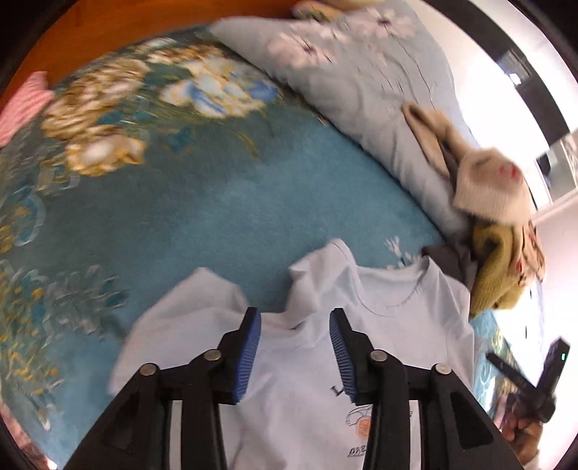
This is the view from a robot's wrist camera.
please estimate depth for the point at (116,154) about 6.9 inches
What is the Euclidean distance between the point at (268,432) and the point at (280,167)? about 10.9 inches
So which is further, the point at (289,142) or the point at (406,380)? the point at (289,142)
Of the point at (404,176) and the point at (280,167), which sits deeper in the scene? the point at (404,176)
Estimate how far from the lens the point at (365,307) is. about 9.0 inches
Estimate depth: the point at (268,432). about 5.8 inches
